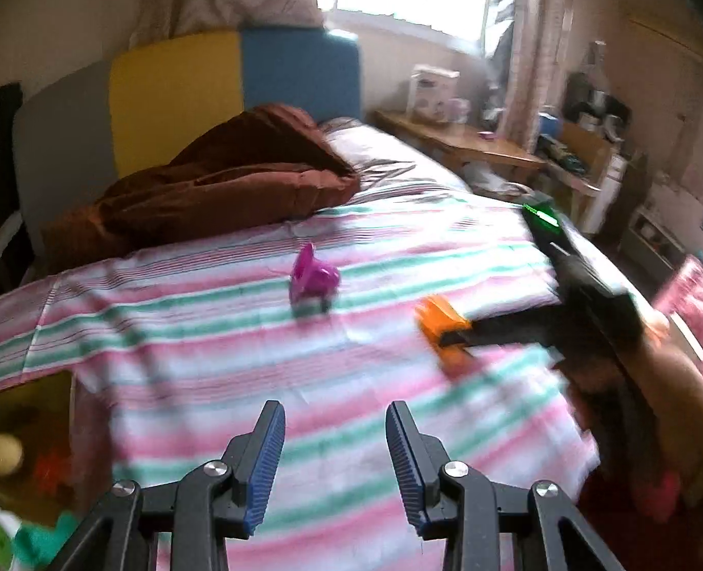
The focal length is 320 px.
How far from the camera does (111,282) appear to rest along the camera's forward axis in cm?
30.3

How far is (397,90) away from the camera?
118.0 centimetres

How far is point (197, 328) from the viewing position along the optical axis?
10.60 inches

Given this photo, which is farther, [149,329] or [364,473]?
[149,329]

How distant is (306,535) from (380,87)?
1.416 meters

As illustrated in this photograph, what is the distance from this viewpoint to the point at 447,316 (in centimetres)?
28.2

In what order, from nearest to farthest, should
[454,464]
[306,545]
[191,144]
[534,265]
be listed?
[454,464]
[306,545]
[534,265]
[191,144]

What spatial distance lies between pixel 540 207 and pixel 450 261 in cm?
21.9

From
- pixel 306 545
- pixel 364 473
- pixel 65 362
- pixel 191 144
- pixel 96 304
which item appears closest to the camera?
pixel 306 545

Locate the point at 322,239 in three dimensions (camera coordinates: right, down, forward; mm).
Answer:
(-37, -60, 404)

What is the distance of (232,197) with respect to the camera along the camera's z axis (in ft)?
1.231

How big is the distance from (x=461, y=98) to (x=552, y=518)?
1.662 meters

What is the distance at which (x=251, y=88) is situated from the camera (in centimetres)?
72.8

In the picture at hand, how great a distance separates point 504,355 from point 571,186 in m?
1.570

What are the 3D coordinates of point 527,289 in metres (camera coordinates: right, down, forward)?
(0.242, -0.001, 0.388)

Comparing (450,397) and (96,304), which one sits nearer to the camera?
(450,397)

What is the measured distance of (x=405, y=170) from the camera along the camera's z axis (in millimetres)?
616

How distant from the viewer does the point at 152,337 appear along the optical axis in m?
0.247

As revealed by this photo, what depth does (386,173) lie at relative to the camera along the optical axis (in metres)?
0.604

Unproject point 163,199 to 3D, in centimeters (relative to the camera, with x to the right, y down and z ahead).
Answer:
(-24.7, -12.2, 35.8)

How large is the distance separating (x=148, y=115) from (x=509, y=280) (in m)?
0.909

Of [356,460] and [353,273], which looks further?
[353,273]

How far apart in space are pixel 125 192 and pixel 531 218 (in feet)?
2.040
